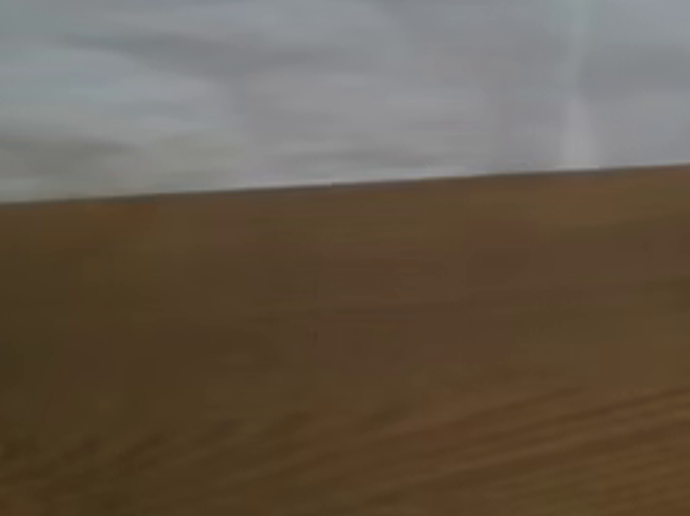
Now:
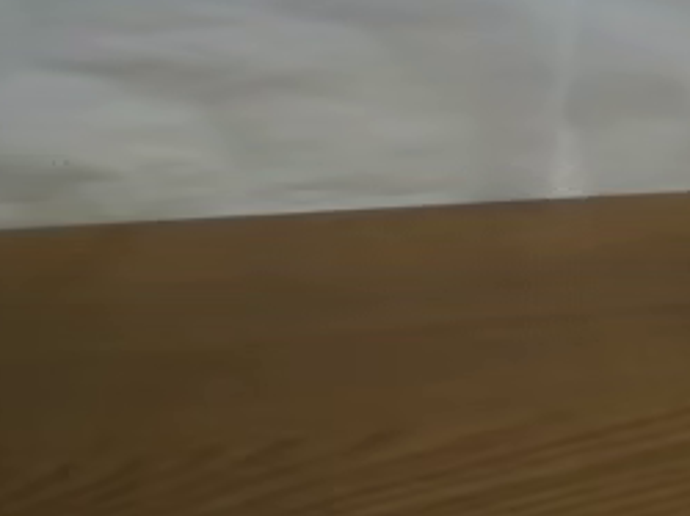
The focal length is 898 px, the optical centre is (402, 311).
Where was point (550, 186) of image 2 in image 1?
[560, 160]
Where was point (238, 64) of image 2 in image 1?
[252, 41]
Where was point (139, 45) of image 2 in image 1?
[155, 22]
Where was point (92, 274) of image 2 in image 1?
[111, 248]
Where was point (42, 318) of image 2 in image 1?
[64, 293]
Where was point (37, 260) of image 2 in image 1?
[58, 234]
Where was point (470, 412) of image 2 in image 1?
[475, 389]
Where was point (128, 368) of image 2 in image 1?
[147, 343]
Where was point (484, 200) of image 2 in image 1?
[494, 173]
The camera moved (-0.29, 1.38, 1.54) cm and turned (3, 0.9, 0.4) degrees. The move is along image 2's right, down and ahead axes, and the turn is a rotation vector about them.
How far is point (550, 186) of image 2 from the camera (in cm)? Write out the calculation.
Match in image 1: (560, 160)
Lens distortion: small
With the camera's turn undone = (560, 160) rotated by (-3, -0.9, -0.4) degrees = (543, 207)
Parallax in y = 207 − 186 = 21 px
Pixels from centre = 207 − 311 = -104 px
Depth = (focal length × move down − pixels from centre × move ahead) / parallax = (898 × 1.38 − (-104) × 1.54) / 21 = (1239.24 − (-160.16)) / 21 = 1399.4 / 21 = 66.6 cm
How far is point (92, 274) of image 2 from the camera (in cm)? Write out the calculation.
Match in image 1: (111, 248)
Lens distortion: small
With the camera's turn undone = (111, 248) rotated by (-3, -0.9, -0.4) degrees = (96, 297)
Parallax in y = 297 − 274 = 23 px
Pixels from centre = 297 − 311 = -14 px
Depth = (focal length × move down − pixels from centre × move ahead) / parallax = (898 × 1.38 − (-14) × 1.54) / 23 = (1239.24 − (-21.56)) / 23 = 1260.8 / 23 = 54.8 cm
